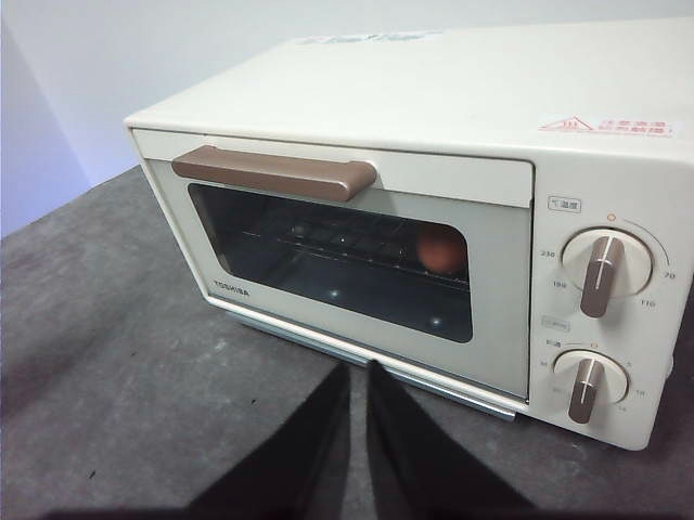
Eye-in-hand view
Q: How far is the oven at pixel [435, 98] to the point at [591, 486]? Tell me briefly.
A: Roughly 0.245 m.
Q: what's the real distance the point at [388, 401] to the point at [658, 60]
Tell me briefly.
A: Around 0.266 m, point to point.
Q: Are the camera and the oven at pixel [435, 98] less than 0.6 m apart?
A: yep
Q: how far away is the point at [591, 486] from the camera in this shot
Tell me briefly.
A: 0.290 m.
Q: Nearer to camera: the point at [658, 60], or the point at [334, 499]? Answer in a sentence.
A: I'd say the point at [334, 499].
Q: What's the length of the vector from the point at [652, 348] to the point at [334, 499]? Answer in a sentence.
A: They're about 0.196 m apart.
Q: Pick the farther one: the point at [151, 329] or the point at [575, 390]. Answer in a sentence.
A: The point at [151, 329] is further away.
